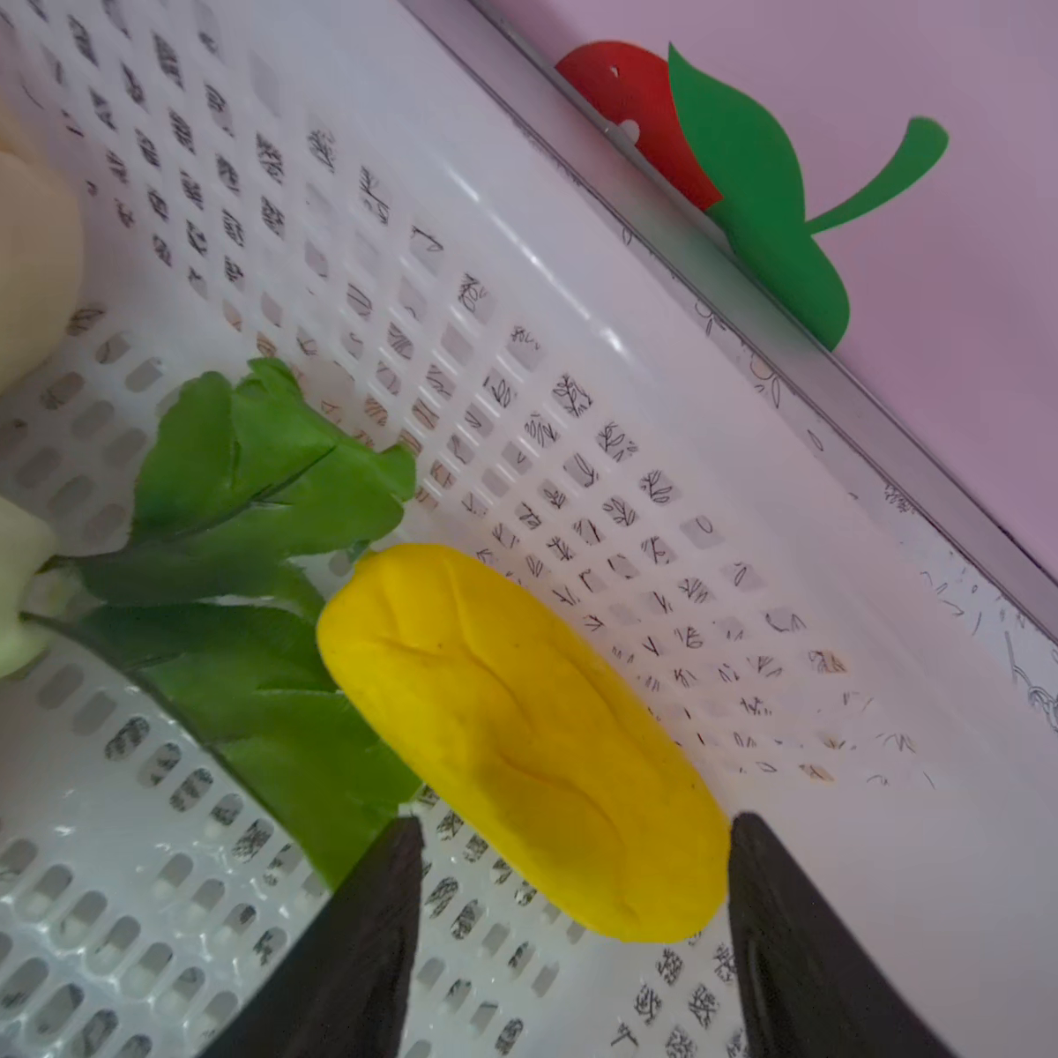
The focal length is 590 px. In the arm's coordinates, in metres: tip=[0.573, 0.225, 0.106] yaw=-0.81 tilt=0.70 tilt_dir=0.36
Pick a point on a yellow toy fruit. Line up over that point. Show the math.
Yellow toy fruit: pixel (493, 699)
Where the gripper would land: (522, 798)
Gap right in the image ≈ -0.006 m
Gap up in the image ≈ 0.020 m
Image right, in the arm's axes = (cos(yaw), sin(yaw)) = (cos(-0.81), sin(-0.81)) = (0.689, -0.724)
Image up, in the arm's axes = (-sin(yaw), cos(yaw)) = (0.724, 0.689)
Move = gap right × image right + gap up × image up = -0.006 × (0.689, -0.724) + 0.020 × (0.724, 0.689) = (0.010, 0.018) m
New position = tip + move = (0.573, 0.225) + (0.010, 0.018) = (0.583, 0.243) m
Length of the move = √(0.010² + 0.018²) = 0.021 m
Already lined up (within 0.02 m)? 0.021 ≥ 0.02, so no
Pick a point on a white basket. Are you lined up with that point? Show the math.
White basket: pixel (329, 214)
Where the gripper would land: (522, 798)
Gap right in the image ≈ -0.041 m
Gap up in the image ≈ 0.100 m
Image right, in the arm's axes = (cos(yaw), sin(yaw)) = (cos(-0.81), sin(-0.81)) = (0.689, -0.724)
Image up, in the arm's axes = (-sin(yaw), cos(yaw)) = (0.724, 0.689)
Move = gap right × image right + gap up × image up = -0.041 × (0.689, -0.724) + 0.100 × (0.724, 0.689) = (0.044, 0.099) m
New position = tip + move = (0.573, 0.225) + (0.044, 0.099) = (0.617, 0.324) m
Length of the move = √(0.044² + 0.099²) = 0.108 m
Lined up (within 0.02 m)? 0.108 ≥ 0.02, so no
